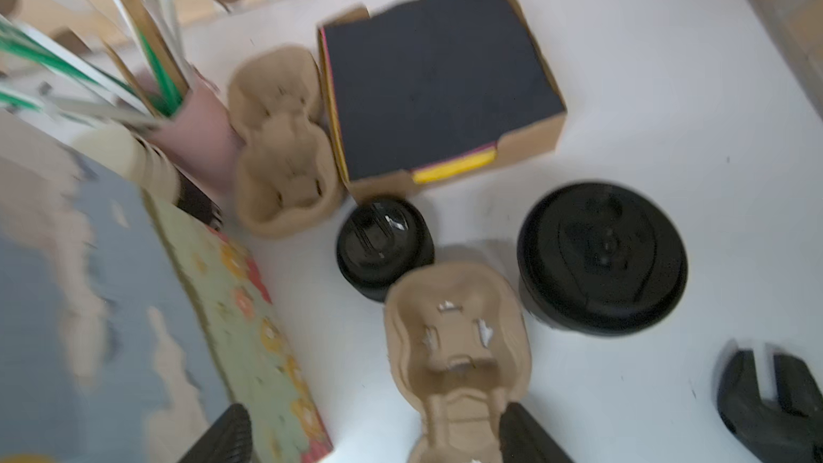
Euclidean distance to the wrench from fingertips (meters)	0.323
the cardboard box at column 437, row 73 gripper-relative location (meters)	right: 0.069 / up: 0.052 / forward: 0.327
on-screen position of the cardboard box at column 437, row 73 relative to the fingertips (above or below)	above
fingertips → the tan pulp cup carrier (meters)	0.242
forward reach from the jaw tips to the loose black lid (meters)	0.214
